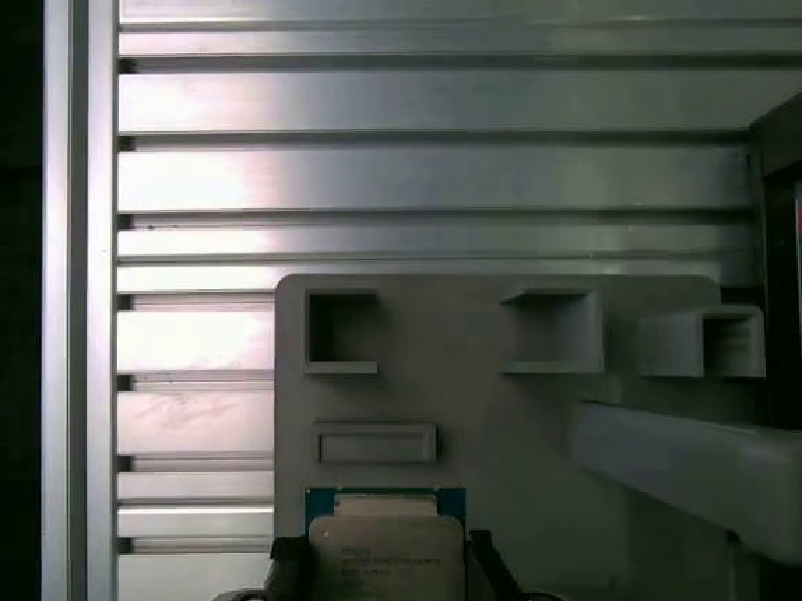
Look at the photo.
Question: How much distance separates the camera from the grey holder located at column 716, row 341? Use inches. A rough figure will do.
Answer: Close to 10 in.

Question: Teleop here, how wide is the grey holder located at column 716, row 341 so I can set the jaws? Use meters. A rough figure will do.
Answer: It measures about 0.03 m.

